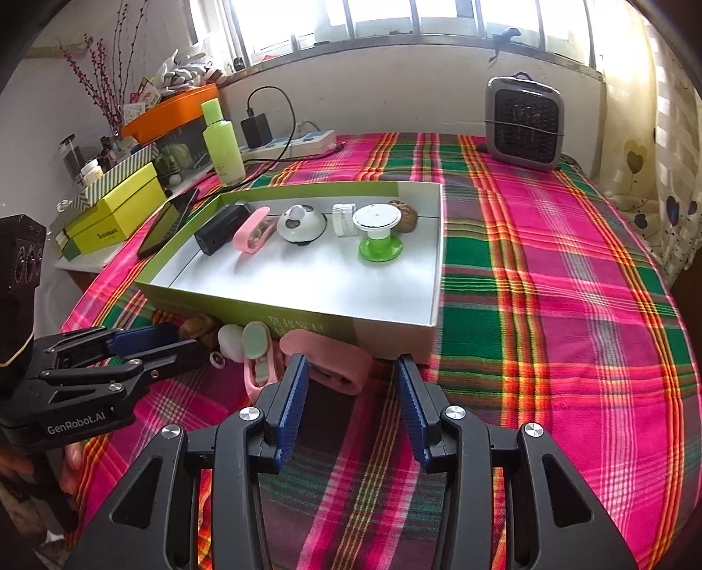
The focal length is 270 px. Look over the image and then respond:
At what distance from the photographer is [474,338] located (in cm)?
14.2

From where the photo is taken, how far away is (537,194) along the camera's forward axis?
0.243 m

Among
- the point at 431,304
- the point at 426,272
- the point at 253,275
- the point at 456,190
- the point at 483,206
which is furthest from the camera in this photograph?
the point at 456,190

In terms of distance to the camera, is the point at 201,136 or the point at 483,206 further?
the point at 201,136

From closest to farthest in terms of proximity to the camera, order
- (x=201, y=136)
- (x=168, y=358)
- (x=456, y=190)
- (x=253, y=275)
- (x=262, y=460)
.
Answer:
(x=262, y=460)
(x=168, y=358)
(x=253, y=275)
(x=456, y=190)
(x=201, y=136)

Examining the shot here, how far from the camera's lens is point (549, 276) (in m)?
0.162

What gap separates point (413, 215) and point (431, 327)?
4.72 inches

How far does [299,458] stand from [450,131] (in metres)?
0.625

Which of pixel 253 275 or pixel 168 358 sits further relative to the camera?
pixel 253 275

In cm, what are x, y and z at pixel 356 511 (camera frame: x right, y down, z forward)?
(0.4, 9.8, 9.2)

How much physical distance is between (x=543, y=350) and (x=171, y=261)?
0.311 m

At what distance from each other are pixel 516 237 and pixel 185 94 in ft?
2.208

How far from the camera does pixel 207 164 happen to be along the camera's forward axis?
1.865 feet

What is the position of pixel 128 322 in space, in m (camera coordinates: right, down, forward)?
(-0.224, 0.029, 0.207)

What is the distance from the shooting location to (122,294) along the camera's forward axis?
244mm

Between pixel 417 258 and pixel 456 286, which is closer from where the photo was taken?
pixel 456 286

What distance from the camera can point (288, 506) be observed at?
0.097 metres

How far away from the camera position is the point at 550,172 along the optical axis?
0.938 ft

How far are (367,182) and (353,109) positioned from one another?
0.429 meters

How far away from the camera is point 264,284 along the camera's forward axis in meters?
0.202

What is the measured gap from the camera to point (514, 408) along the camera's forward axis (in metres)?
0.110

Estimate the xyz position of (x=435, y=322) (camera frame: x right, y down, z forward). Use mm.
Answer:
(37, 12, 113)
